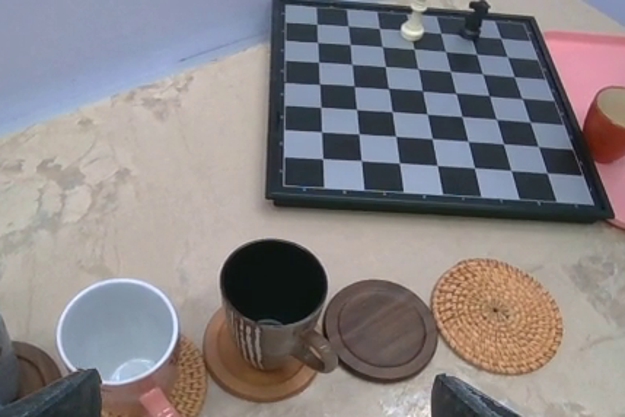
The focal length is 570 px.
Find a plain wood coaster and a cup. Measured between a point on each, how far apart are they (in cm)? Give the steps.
Plain wood coaster: pixel (379, 325), depth ≈ 44.4 cm
Cup: pixel (120, 325), depth ≈ 36.5 cm
Difference across the image ≈ 17.8 cm
Depth difference = 44.4 - 36.5 = 7.9 cm
Straight-line distance = √(difference across the image² + depth difference²) = √(17.8² + 7.9²) = 19.5 cm
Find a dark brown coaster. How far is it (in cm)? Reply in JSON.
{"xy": [40, 369], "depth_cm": 40.0}
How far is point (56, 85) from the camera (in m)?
0.568
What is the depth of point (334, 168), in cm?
51.2
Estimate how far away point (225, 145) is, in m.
0.546
